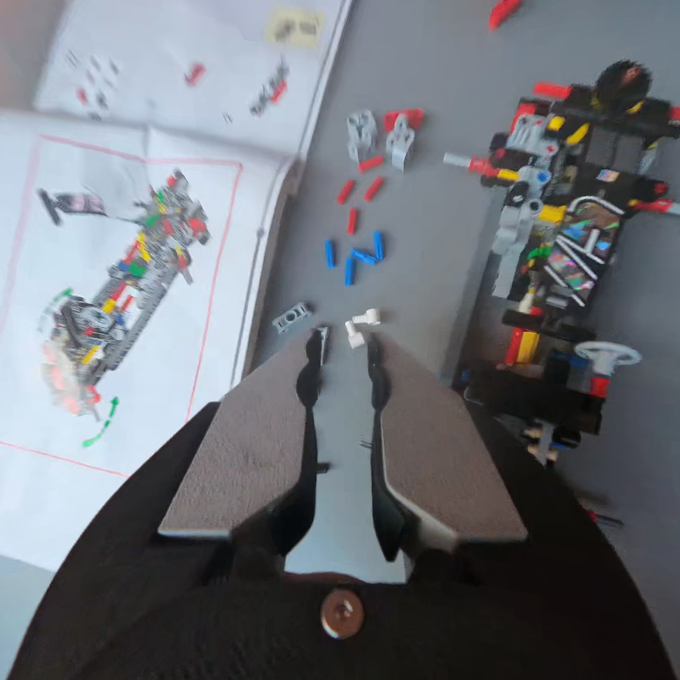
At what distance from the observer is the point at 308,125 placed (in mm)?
234

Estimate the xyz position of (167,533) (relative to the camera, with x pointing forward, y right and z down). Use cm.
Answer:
(6.2, -3.1, 3.5)

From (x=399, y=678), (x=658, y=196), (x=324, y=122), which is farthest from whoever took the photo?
(x=324, y=122)

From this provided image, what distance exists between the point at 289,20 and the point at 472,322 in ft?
0.76

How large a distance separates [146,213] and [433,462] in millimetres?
226

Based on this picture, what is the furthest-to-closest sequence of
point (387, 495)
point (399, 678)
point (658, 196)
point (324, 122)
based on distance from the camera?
1. point (324, 122)
2. point (658, 196)
3. point (387, 495)
4. point (399, 678)

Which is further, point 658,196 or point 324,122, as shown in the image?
point 324,122

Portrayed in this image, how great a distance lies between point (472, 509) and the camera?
65mm

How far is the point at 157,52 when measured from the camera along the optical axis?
0.25 meters

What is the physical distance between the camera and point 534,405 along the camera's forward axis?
0.15 metres

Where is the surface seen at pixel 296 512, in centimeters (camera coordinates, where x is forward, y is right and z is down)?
(6.9, -0.9, 3.5)

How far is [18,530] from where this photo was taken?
0.20 m

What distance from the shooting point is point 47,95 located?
25.6cm

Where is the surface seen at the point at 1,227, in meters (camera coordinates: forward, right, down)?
(0.226, -0.206, -0.067)

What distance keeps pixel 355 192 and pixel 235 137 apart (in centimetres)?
8.5

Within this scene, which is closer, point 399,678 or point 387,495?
point 399,678

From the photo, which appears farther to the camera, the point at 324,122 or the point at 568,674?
the point at 324,122

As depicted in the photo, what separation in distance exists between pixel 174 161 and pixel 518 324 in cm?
21.7

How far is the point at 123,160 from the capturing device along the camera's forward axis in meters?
0.23

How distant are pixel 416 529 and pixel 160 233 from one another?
0.22 meters

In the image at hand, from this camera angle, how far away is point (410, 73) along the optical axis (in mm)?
239

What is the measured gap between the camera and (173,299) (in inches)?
8.19

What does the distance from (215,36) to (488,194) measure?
0.21 metres
